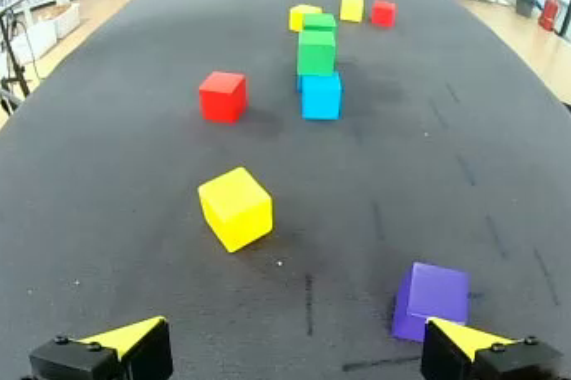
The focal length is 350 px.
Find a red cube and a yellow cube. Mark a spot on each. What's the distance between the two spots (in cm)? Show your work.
Red cube: pixel (223, 92), depth ≈ 25.7 cm
Yellow cube: pixel (238, 204), depth ≈ 18.1 cm
Difference in the image plane ≈ 9.2 cm
Depth difference = 25.7 − 18.1 = 7.6 cm
Distance = √(difference in the image plane² + depth difference²) = √(9.2² + 7.6²) = 11.9 cm
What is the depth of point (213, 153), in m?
0.253
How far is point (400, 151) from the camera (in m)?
0.261
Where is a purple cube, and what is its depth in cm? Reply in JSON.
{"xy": [434, 291], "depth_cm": 15.1}
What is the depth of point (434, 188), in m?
0.237
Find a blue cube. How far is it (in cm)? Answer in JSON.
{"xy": [322, 88], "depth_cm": 26.7}
